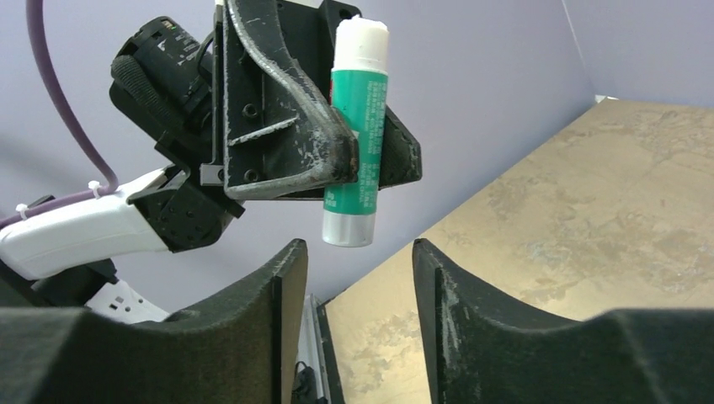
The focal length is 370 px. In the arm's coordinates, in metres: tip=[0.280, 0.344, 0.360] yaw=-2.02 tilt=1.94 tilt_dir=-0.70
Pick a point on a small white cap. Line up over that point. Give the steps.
Small white cap: at (348, 229)
Where the gripper would land: (359, 271)
Offset right in the picture ≈ 0.013 m (measured in the arm's xy plane; from this camera angle, the point appears left of the landing spot)
Offset up in the picture ≈ -0.017 m (measured in the arm's xy plane; from this camera angle, the point appears above the landing spot)
Picture right, in the arm's axes = (cos(yaw), sin(yaw)) = (cos(-2.02), sin(-2.02)) = (-0.434, -0.901)
Picture up, in the arm's axes = (-sin(yaw), cos(yaw)) = (0.901, -0.434)
Move = offset right * picture right + offset up * picture up = 0.013 * (-0.434, -0.901) + (-0.017) * (0.901, -0.434) = (-0.021, -0.004) m
Goal = tip + move = (0.280, 0.344) + (-0.021, -0.004) = (0.259, 0.340) m
Length of the move = sqrt((-0.021)^2 + (-0.004)^2) = 0.021 m
Lined up already (within 0.02 m)? 0.021 >= 0.02, so no
